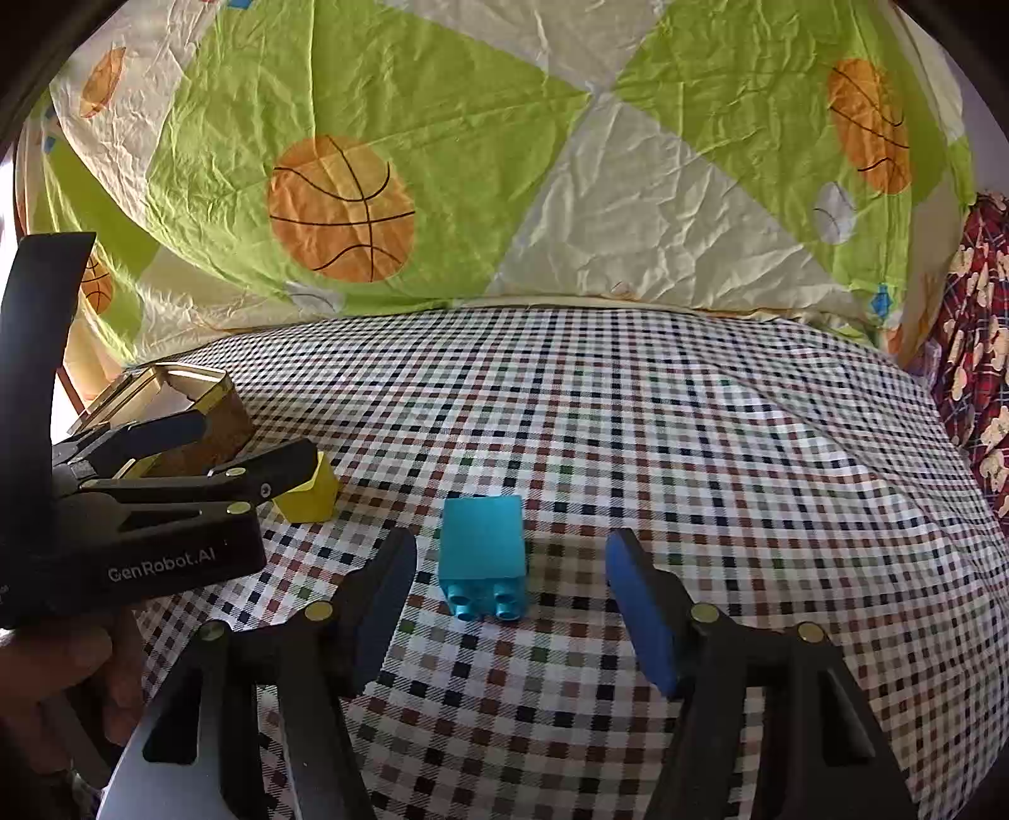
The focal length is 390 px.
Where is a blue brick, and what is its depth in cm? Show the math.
Location: (481, 553)
Opposite edges: (439, 559), (525, 558)
Span in the image = sqrt((525 - 439)^2 + (559 - 558)^2) = 86 px
Physical span: about 3.1 cm
Depth = focal length * physical span / span in the image = 390 * 3.1 / 86 = 14.1 cm
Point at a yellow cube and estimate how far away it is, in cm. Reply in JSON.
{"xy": [309, 502], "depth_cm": 17.6}
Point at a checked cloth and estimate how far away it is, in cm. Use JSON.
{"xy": [779, 468], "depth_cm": 18.8}
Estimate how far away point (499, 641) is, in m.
0.14
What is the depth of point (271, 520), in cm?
18.7
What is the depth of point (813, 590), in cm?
12.8
